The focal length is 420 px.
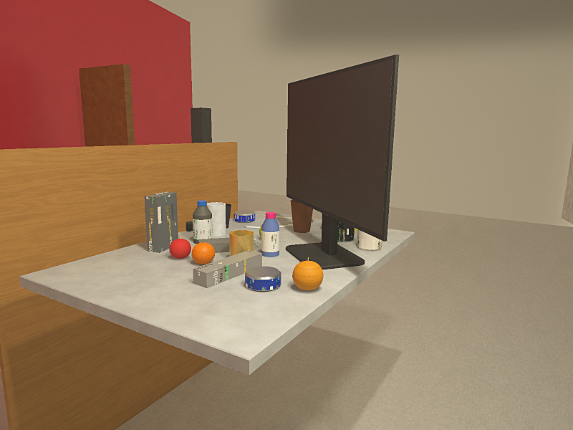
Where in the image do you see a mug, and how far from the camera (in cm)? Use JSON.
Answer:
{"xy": [218, 218], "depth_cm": 140.9}

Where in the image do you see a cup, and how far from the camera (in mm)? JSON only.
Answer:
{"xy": [301, 217], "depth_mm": 1467}

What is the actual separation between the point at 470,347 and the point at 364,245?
3.937ft

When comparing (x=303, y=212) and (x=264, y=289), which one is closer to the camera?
(x=264, y=289)

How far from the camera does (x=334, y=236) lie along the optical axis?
3.888 ft

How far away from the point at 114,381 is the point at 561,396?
1755 millimetres

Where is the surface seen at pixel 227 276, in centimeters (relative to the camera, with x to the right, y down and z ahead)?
(-14.4, 14.9, 101.3)

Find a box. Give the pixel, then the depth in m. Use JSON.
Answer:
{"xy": [161, 221], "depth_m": 1.221}

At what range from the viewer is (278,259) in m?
1.178

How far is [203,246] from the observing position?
111.0 centimetres

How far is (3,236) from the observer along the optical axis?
1.096m

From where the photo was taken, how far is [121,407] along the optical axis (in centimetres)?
149.7

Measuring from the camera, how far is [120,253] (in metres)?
1.216

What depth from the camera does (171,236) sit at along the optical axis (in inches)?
50.19

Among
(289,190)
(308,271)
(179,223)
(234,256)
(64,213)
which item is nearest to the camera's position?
(308,271)

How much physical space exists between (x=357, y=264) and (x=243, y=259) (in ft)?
1.021

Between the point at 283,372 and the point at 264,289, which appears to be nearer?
the point at 264,289

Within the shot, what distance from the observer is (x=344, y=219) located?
107.2 centimetres

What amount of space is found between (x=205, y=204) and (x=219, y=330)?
0.620m

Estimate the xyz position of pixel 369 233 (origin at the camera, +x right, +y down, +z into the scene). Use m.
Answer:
(0.191, 0.042, 0.957)
